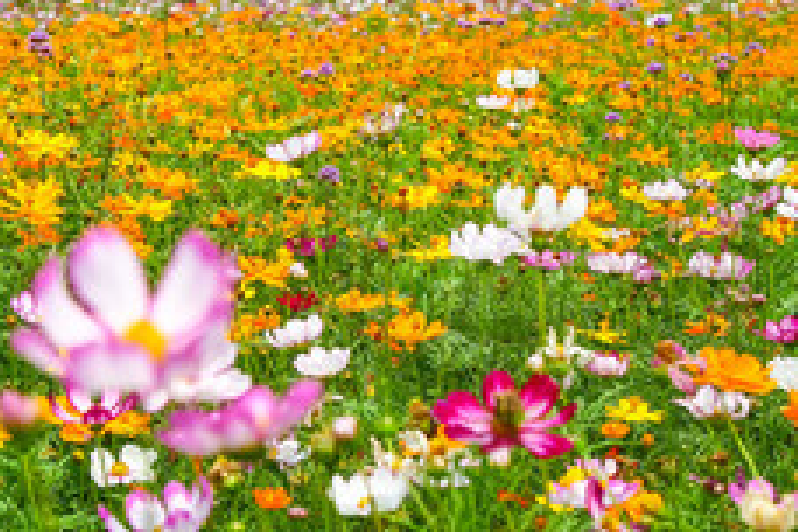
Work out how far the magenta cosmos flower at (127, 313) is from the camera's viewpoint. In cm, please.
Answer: Around 50 centimeters.
